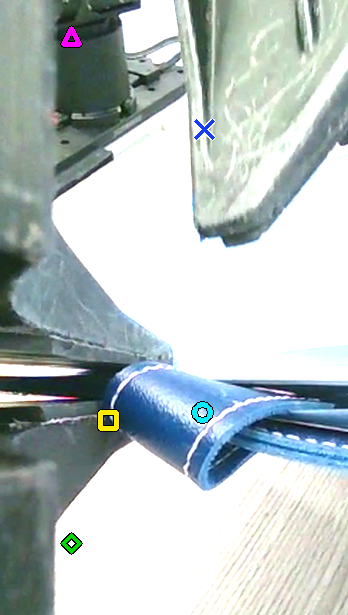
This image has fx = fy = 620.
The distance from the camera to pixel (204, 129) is 116mm.
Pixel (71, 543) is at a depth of 236mm.
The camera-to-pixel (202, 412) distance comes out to 88mm.
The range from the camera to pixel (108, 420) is 101mm.
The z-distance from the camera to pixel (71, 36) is 435mm.
